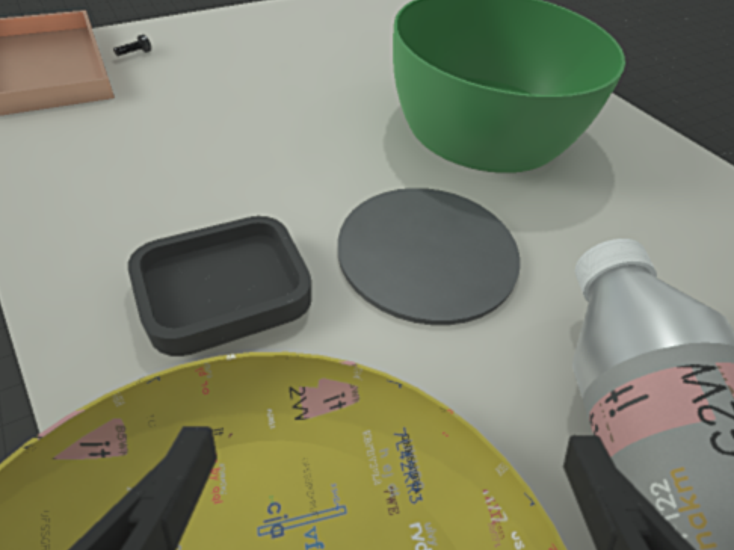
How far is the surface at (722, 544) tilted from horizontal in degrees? About 42 degrees.
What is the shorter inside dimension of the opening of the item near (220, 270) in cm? About 4.8 centimeters.
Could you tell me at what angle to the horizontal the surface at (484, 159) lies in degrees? About 66 degrees.
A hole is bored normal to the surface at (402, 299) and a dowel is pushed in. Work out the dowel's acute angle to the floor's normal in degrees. About 0 degrees.
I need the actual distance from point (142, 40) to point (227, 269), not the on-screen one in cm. About 22.7 centimeters.
